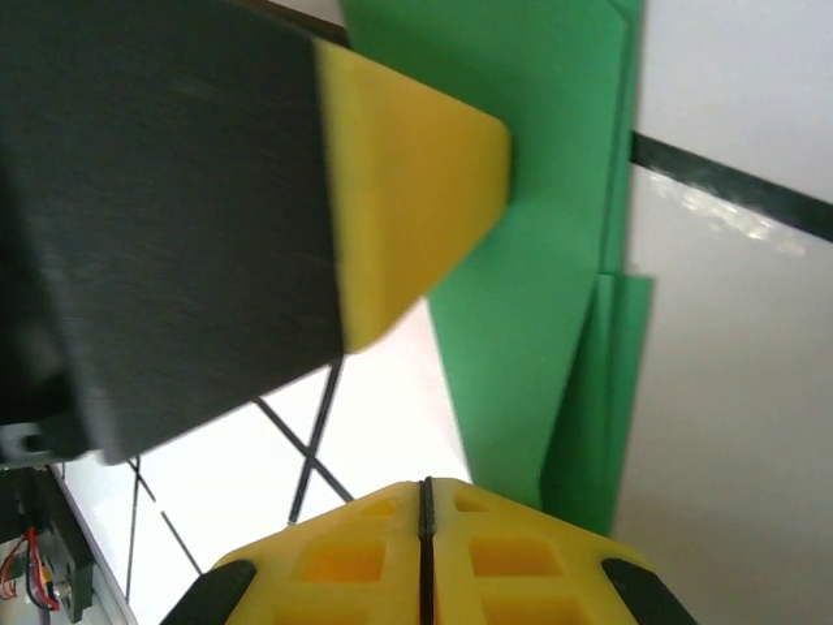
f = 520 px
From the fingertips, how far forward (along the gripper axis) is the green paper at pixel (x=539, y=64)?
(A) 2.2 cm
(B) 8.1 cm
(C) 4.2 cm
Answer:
(A) 2.2 cm
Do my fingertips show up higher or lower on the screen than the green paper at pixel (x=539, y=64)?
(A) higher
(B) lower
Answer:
(B) lower
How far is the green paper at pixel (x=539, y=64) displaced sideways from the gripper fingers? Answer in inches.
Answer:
Right 0.7 in.
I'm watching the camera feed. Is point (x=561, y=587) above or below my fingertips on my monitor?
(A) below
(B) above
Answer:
(A) below
